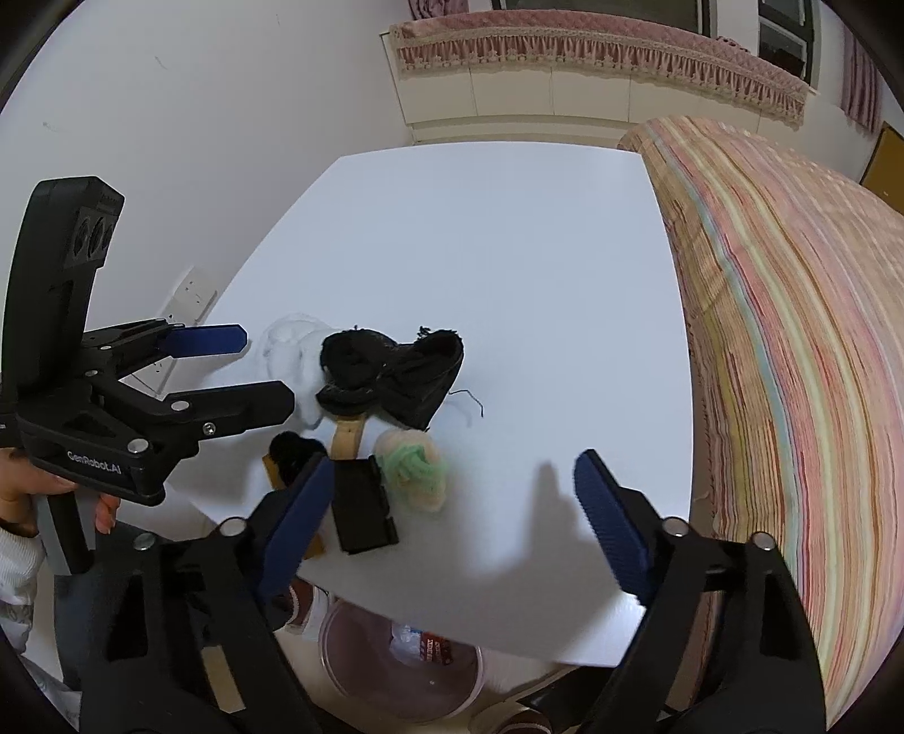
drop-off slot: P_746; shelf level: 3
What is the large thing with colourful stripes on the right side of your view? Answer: It looks like a bed or similar piece of furniture covered with a striped cloth.
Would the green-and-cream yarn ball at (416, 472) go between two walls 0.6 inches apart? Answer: No
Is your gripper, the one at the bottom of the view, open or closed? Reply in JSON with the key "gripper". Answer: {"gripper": "open"}
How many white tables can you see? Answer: One table
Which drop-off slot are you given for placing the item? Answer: The drop-off slot is P_746.
